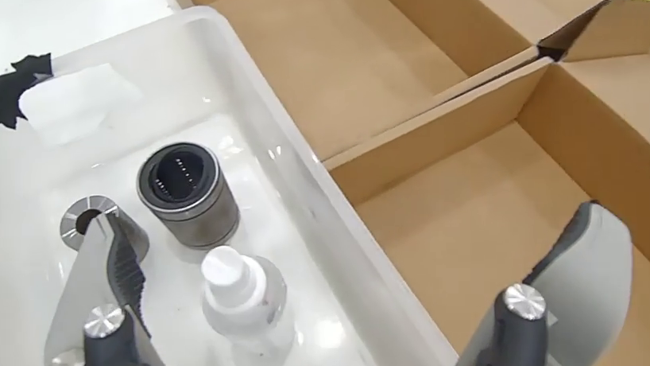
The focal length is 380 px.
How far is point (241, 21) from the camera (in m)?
0.399
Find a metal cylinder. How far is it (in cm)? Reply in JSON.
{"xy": [204, 194], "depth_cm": 23.1}
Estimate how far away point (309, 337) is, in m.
0.260
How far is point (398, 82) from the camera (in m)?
0.360
